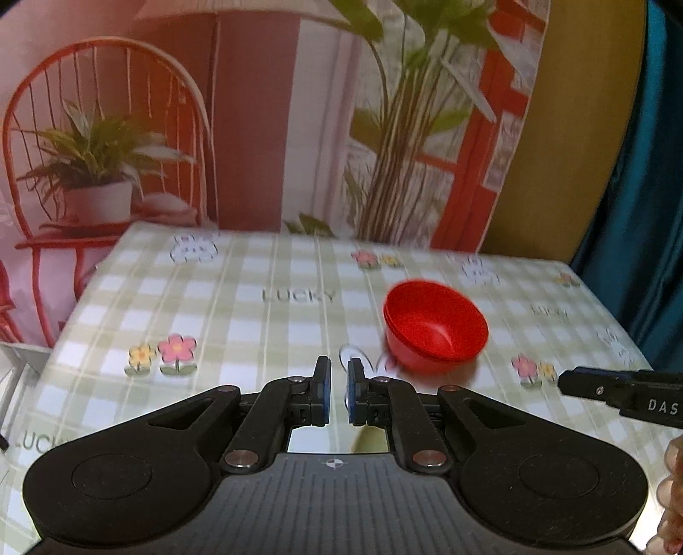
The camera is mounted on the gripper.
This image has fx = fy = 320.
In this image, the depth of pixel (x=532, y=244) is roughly 0.562 m.
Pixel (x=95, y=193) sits 0.393 m from the camera.
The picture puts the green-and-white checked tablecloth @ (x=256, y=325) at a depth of 0.327 m.
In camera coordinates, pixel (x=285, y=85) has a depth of 0.347 m.
